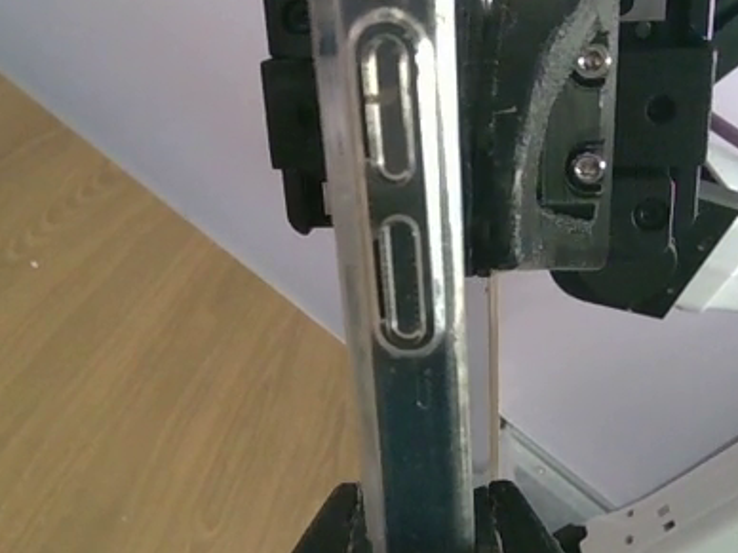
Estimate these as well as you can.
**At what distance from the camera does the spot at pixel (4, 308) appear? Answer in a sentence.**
I'd estimate 0.498 meters.

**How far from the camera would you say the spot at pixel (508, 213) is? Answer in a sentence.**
I'd say 0.094 meters.

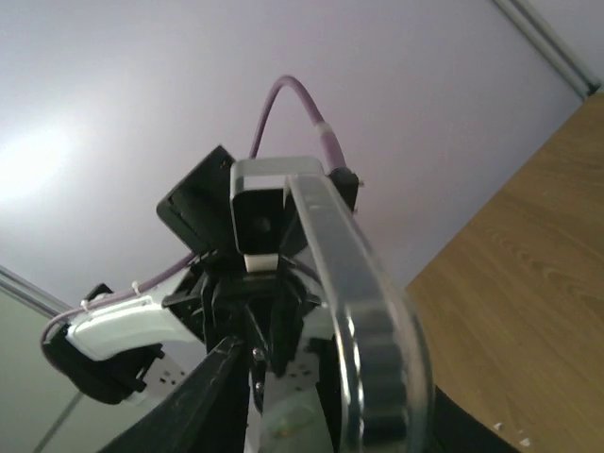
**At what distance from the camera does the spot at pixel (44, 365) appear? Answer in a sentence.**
I'd estimate 0.878 meters.

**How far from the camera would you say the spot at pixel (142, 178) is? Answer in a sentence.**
I'd say 0.724 meters.

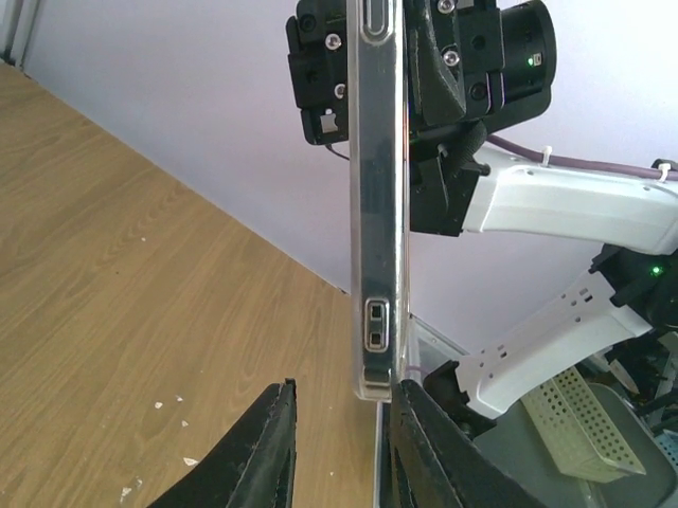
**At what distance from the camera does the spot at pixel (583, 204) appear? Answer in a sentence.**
I'd estimate 0.322 meters.

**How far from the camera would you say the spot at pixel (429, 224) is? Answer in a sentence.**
I'd say 0.315 meters.

